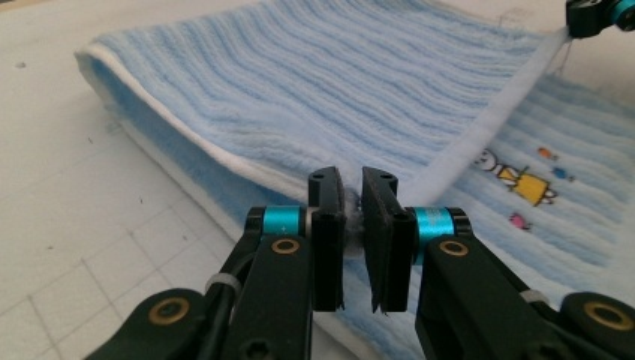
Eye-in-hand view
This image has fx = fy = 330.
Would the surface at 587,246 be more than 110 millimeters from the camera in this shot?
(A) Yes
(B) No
A
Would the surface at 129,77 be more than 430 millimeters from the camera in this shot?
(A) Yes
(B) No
B
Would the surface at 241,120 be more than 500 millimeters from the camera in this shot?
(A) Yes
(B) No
B
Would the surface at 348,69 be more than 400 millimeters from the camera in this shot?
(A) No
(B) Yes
A
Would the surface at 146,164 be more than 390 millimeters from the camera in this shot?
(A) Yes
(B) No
B
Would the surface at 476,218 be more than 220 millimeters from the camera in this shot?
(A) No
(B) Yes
A
